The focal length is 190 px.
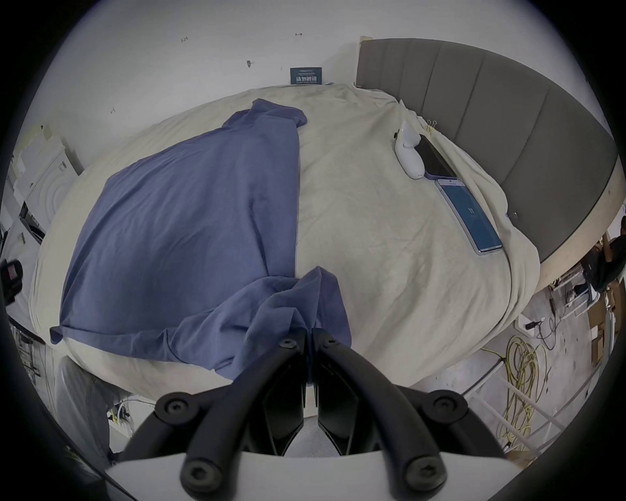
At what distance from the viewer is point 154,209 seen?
23.6 centimetres

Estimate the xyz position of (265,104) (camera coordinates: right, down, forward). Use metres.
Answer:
(-0.126, -0.383, 0.377)

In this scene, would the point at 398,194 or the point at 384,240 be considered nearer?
the point at 384,240

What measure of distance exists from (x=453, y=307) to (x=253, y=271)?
0.725ft

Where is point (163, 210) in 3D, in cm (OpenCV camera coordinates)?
(-24.5, -6.6, 23.4)

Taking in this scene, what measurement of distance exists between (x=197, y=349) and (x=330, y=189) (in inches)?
9.69

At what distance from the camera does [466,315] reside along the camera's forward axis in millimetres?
154

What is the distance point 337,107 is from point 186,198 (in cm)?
46.5

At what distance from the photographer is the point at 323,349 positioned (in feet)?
0.260

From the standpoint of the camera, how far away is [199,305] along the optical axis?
16.9cm

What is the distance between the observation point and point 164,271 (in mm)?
184

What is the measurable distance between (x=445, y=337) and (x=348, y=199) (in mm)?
203

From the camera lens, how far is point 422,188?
25.5 centimetres

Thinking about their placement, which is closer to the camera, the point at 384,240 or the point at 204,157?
the point at 384,240

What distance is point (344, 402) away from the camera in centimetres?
6.0

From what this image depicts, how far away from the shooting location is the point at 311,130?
1.101ft

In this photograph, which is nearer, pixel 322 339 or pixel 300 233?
pixel 322 339

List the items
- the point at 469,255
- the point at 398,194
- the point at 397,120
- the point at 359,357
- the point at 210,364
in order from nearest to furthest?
the point at 359,357 → the point at 210,364 → the point at 469,255 → the point at 398,194 → the point at 397,120

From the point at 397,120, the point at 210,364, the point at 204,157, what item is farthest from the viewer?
the point at 397,120

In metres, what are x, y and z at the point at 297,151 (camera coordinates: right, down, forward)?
(-0.026, -0.166, 0.279)

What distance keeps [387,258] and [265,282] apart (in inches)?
5.08

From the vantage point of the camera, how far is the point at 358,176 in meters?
0.260

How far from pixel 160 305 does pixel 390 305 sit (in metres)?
0.255
